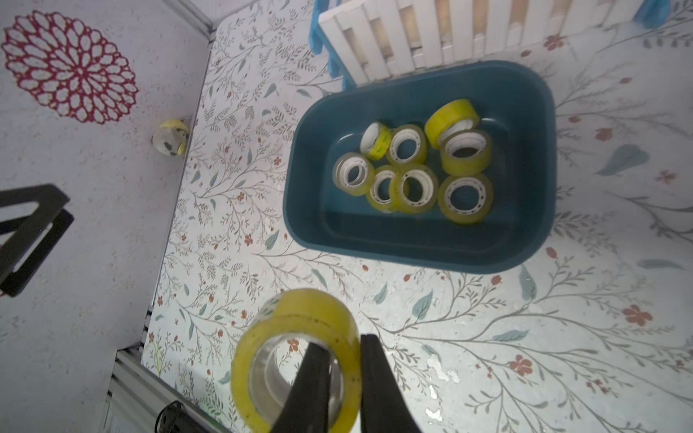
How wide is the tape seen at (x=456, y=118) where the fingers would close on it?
The estimated width of the tape seen at (x=456, y=118) is 2.9 cm.
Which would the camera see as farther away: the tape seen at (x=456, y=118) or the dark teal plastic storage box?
Of the tape seen at (x=456, y=118) and the dark teal plastic storage box, the one sitting further away is the dark teal plastic storage box.
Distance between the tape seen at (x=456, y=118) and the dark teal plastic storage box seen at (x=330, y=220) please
The segment joining the tape seen at (x=456, y=118) and the dark teal plastic storage box seen at (x=330, y=220) has a length of 18.0 cm.
